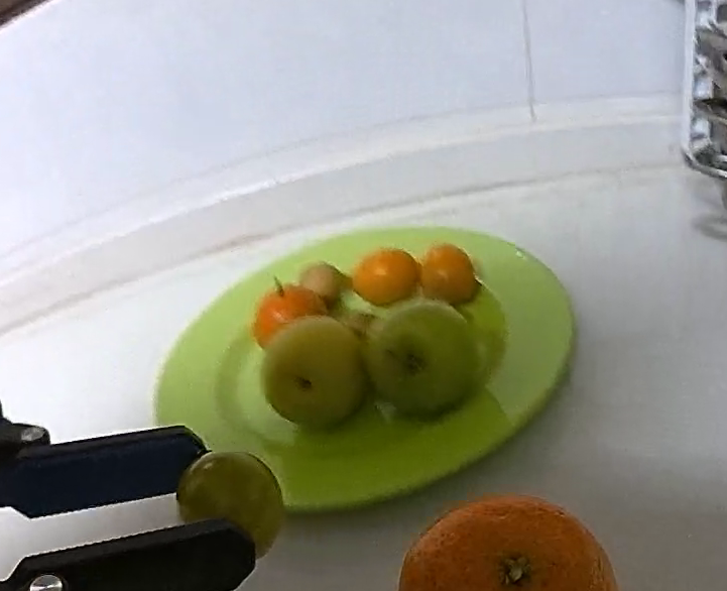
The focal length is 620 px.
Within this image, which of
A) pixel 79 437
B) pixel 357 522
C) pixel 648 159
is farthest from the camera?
pixel 648 159

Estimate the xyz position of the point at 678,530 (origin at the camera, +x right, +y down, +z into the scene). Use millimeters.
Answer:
(116, 85, 197)

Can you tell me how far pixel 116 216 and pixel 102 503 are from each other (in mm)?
389

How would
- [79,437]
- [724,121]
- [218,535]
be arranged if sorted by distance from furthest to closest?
[79,437], [724,121], [218,535]

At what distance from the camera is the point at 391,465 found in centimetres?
24.3

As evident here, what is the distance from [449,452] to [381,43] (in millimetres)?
319

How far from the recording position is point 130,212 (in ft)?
1.599

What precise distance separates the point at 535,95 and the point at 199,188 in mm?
268

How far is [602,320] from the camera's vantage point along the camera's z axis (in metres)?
0.314

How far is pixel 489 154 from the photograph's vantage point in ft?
1.534

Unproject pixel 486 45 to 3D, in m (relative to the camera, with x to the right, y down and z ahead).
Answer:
(0.081, -0.191, 0.437)

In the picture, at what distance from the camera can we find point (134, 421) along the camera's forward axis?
1.118 ft

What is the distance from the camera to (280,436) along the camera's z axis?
28.7 cm

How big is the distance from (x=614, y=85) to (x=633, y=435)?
12.68 inches

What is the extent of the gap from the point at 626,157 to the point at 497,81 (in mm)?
122

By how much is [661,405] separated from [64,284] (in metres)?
0.471

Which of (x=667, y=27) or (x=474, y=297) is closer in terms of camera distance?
(x=474, y=297)

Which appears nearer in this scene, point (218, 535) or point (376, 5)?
point (218, 535)

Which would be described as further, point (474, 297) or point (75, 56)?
point (75, 56)

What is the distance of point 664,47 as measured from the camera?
1.415 ft

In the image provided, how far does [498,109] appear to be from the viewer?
464 millimetres

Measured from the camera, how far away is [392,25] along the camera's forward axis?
1.405 feet

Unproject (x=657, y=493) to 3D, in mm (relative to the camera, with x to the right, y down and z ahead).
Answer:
(115, 75, 214)
